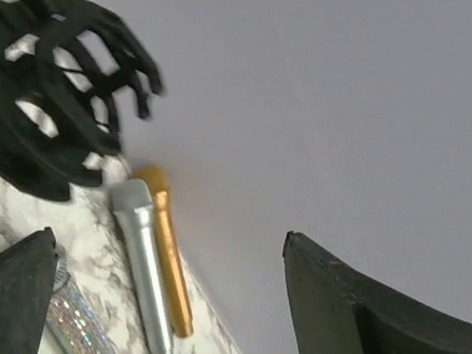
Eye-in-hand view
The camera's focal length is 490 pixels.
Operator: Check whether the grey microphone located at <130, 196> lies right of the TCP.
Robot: no
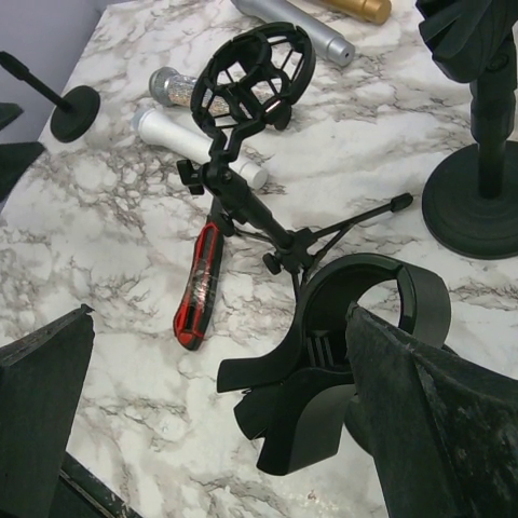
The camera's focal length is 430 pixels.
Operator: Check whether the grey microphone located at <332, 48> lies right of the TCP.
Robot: yes
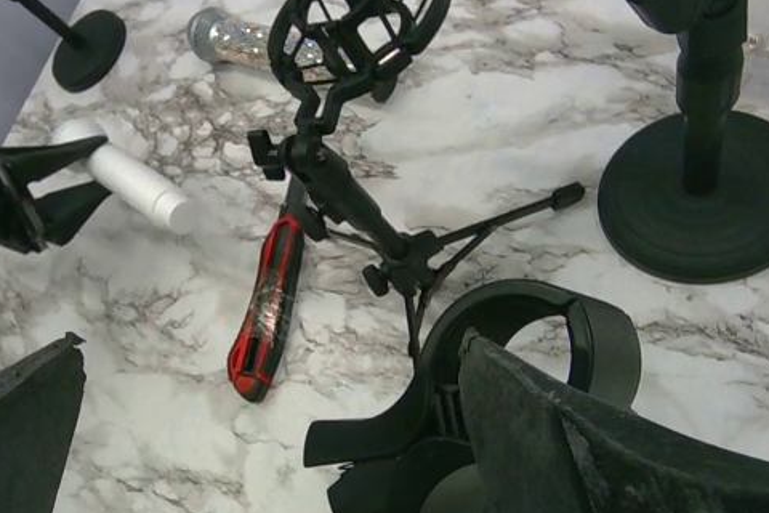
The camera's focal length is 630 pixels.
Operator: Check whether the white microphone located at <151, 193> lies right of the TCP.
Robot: no
